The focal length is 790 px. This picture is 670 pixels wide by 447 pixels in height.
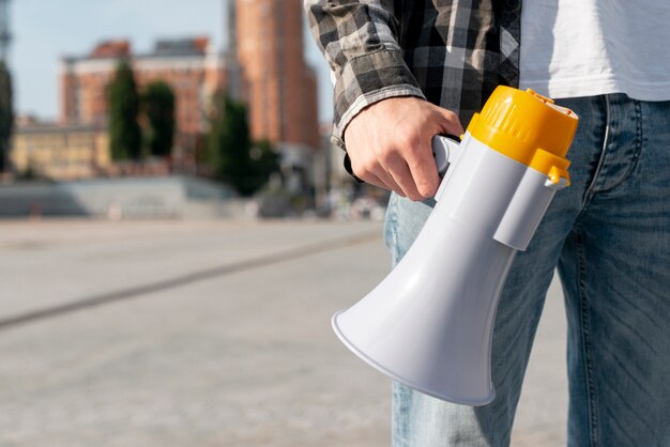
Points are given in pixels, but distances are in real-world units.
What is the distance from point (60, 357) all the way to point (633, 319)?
3339mm

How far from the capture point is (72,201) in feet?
168

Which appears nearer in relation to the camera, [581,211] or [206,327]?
[581,211]

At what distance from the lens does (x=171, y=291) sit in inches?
264

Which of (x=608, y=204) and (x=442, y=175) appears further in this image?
(x=608, y=204)

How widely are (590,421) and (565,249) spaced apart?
299 mm

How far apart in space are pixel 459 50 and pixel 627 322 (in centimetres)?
50

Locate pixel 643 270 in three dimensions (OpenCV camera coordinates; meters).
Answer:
(0.46, 0.07, 1.17)

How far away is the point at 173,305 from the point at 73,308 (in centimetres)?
72

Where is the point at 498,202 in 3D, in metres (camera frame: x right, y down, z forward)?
(0.17, -0.02, 0.83)

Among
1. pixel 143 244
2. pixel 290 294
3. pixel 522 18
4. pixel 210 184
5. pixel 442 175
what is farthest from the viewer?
pixel 210 184

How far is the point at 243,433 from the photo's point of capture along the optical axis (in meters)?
2.70

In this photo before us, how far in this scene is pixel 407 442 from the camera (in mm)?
1185

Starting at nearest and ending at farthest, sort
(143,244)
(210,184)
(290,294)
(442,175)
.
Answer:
(442,175) → (290,294) → (143,244) → (210,184)

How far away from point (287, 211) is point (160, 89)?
16762mm

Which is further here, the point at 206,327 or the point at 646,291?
the point at 206,327

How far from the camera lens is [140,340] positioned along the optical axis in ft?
14.3

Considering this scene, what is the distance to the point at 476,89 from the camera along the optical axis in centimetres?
107

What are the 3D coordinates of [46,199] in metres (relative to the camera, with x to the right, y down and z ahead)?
(-18.71, -1.56, 51.09)

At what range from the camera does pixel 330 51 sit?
107 centimetres

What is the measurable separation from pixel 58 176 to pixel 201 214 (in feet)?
120

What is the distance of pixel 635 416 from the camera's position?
4.12 ft

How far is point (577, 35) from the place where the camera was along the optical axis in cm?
111
